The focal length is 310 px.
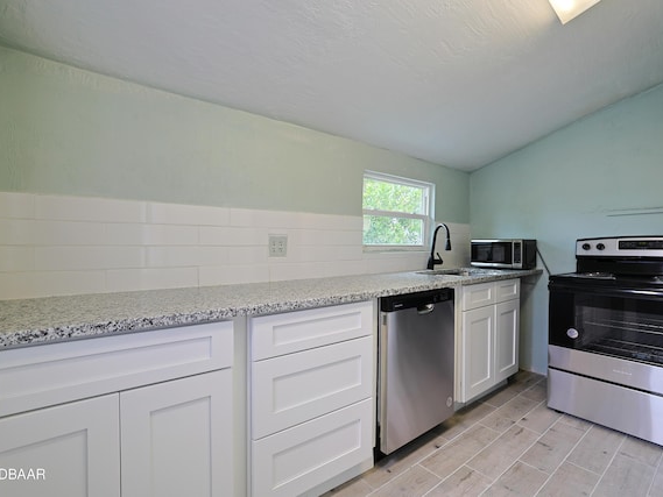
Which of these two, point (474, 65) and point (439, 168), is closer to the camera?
point (474, 65)

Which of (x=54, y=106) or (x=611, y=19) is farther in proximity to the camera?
(x=611, y=19)

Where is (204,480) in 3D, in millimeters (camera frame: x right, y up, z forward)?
(-418, -762, 1018)

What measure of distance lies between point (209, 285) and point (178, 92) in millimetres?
937

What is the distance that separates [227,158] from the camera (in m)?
1.64

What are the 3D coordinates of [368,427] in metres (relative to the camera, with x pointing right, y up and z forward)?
(0.17, -0.84, 1.47)

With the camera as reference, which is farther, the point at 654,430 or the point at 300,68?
the point at 654,430

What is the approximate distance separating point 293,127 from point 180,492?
1.77 m

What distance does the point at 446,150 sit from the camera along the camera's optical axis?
2.57 metres

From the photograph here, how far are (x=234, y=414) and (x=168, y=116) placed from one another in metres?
1.34

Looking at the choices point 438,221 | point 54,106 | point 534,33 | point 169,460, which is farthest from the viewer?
point 438,221

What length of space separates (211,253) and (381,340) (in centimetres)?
95

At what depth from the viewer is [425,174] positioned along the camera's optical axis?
8.88 ft

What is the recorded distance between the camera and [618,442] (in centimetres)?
178

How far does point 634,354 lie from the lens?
6.01 ft

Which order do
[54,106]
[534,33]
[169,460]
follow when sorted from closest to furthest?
[169,460], [54,106], [534,33]

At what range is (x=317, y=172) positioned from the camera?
6.55 feet

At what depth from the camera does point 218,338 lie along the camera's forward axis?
1047 millimetres

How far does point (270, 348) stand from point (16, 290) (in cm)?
97

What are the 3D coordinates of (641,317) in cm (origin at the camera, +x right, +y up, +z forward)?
(176, -39, 182)

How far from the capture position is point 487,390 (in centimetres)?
224

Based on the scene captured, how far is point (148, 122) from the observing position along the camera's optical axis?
4.61 feet

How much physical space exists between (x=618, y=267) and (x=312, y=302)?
7.23 ft
